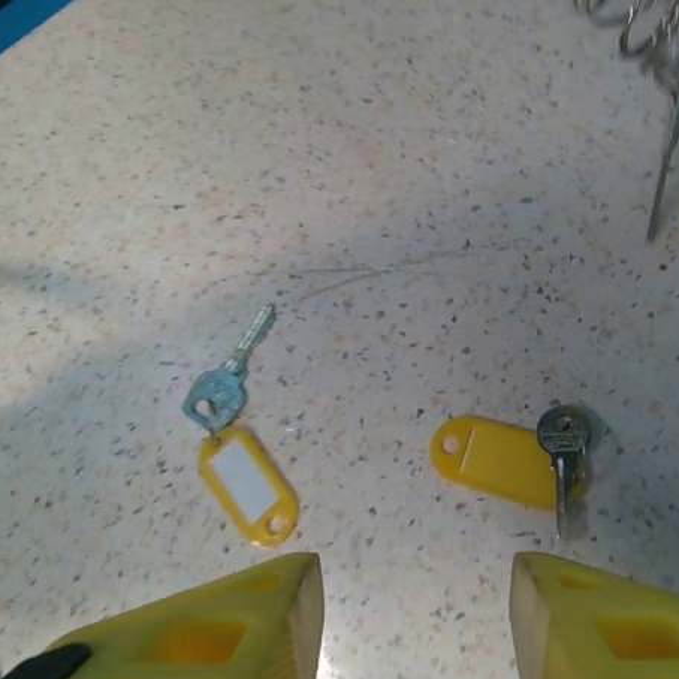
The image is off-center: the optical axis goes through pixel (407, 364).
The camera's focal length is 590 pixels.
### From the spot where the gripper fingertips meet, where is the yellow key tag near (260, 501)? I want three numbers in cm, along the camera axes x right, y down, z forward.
(-5.2, 1.2, 10.8)

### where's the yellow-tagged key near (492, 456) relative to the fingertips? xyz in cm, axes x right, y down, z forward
(2.5, -0.6, 9.1)

